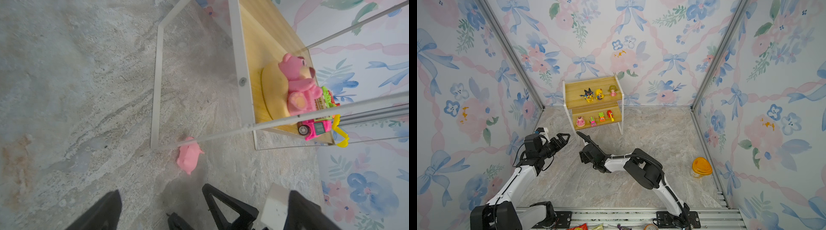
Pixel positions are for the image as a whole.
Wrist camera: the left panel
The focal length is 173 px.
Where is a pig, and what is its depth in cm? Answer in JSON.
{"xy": [189, 156], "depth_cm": 26.9}
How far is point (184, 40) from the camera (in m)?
0.353
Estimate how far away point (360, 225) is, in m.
0.646
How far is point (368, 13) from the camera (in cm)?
42.9
